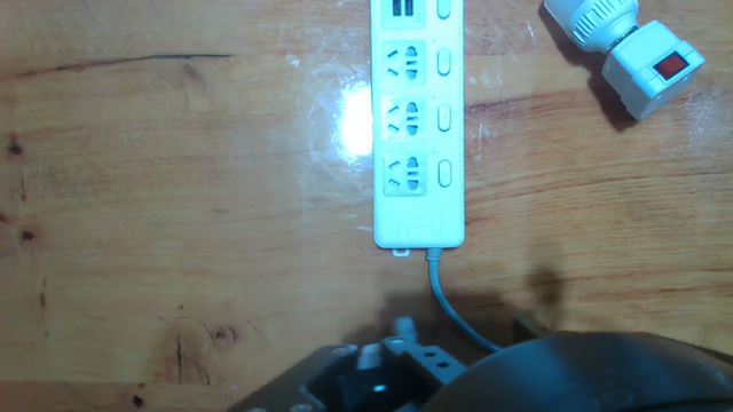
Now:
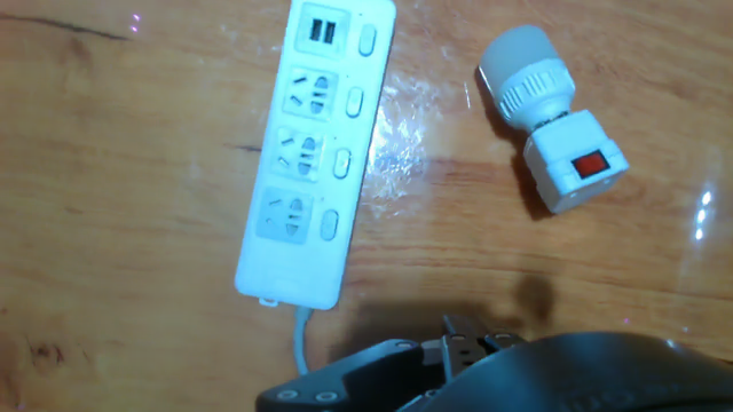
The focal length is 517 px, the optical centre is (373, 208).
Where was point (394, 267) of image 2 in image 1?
[501, 201]
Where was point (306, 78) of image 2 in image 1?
[397, 50]
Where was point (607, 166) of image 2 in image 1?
[686, 63]
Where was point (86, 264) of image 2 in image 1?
[241, 254]
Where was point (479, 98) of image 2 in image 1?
[547, 34]
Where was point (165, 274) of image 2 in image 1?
[308, 248]
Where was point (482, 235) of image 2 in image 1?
[574, 155]
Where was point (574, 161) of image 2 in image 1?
[656, 66]
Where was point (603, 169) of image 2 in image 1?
[683, 67]
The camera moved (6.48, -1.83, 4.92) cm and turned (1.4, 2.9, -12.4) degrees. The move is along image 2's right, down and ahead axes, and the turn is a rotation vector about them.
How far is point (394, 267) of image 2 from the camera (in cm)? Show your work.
Same point in image 1: (501, 201)
Lens distortion: small
Without the rotation = (501, 201) rotated by (-1.4, -2.9, 12.4) degrees = (471, 238)
Shift in x = 471 - 394 = 77 px
Pixels from centre = 471 - 373 = 98 px
Depth = (focal length * move right - pixels from centre * move ahead) / shift = (517 * 6.48 - 98 * 4.92) / 77 = (3350.16 - 482.16) / 77 = 2868 / 77 = 37.2 cm
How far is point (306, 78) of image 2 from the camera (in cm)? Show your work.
Same point in image 1: (397, 50)
Lens distortion: small
Without the rotation = (397, 50) rotated by (-1.4, -2.9, 12.4) degrees = (403, 70)
Shift in x = 403 - 306 = 97 px
Pixels from centre = 403 - 373 = 30 px
Depth = (focal length * move right - pixels from centre * move ahead) / shift = (517 * 6.48 - 30 * 4.92) / 97 = (3350.16 - 147.6) / 97 = 3202.56 / 97 = 33.0 cm
